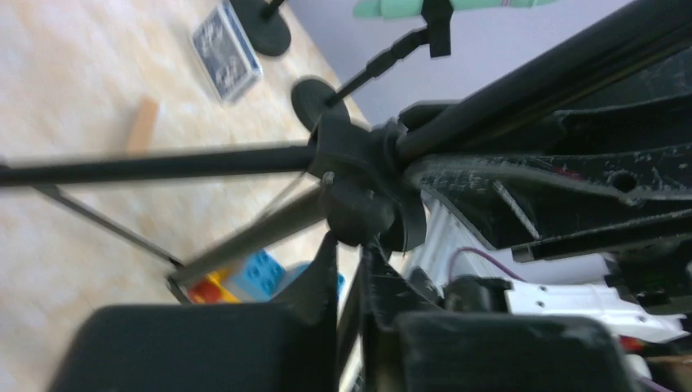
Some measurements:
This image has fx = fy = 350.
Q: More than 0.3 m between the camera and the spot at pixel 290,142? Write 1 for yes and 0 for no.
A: 1
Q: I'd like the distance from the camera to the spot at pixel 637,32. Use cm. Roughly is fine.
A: 9 cm.
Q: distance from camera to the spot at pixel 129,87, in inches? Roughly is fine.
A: 13 in.
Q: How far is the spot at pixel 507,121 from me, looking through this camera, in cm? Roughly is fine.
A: 12 cm.
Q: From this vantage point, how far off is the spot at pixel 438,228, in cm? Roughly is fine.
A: 70 cm.
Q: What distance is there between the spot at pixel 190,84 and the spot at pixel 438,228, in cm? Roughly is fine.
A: 50 cm.
